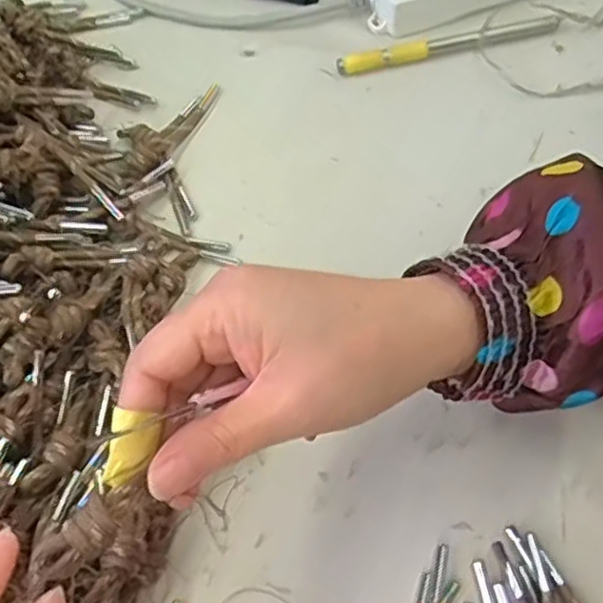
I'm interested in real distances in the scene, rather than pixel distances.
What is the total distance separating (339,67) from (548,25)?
142mm

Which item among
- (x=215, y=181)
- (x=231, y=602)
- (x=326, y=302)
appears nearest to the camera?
(x=326, y=302)

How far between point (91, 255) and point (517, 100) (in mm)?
273

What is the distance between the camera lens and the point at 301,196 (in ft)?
1.381

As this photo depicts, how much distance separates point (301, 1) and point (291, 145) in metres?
0.130

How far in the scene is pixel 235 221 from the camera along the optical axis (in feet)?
1.362

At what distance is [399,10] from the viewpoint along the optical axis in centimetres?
45.7

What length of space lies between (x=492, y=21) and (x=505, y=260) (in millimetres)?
274

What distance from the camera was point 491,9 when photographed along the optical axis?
18.08 inches

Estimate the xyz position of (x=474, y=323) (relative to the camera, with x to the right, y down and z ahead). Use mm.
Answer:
(60, 8, 242)

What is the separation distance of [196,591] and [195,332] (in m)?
0.140

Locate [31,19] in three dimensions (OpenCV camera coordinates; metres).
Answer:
(-0.186, -0.196, 0.492)

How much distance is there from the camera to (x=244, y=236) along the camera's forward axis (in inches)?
16.12

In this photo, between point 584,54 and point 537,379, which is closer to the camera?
point 537,379

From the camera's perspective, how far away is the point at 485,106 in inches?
17.05

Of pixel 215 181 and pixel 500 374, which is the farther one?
pixel 215 181

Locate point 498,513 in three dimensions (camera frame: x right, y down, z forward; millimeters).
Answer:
(89, 95, 314)

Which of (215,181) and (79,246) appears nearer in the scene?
(79,246)

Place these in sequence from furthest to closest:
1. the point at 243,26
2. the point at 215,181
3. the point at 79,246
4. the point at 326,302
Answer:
the point at 243,26 > the point at 215,181 > the point at 79,246 > the point at 326,302

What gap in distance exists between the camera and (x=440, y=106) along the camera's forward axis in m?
0.437

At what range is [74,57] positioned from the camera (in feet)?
1.610

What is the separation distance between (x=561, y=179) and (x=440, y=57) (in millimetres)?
219

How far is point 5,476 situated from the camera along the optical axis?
0.310m
